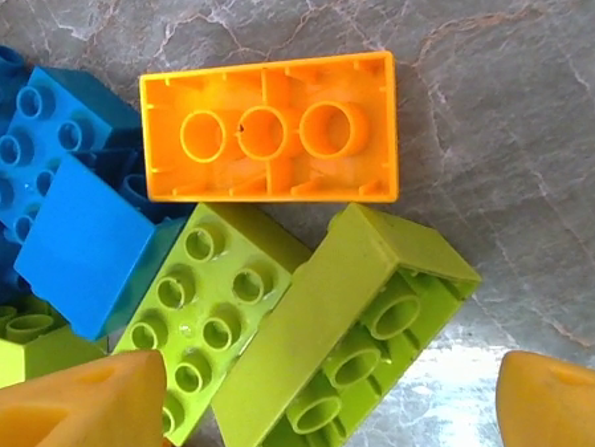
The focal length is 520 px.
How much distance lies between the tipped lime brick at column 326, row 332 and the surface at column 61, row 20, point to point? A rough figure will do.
13 cm.

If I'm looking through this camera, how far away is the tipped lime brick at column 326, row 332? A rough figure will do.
11 cm.

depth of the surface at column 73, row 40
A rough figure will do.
16 cm.

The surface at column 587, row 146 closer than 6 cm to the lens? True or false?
False.

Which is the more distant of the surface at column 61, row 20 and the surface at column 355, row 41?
The surface at column 61, row 20.

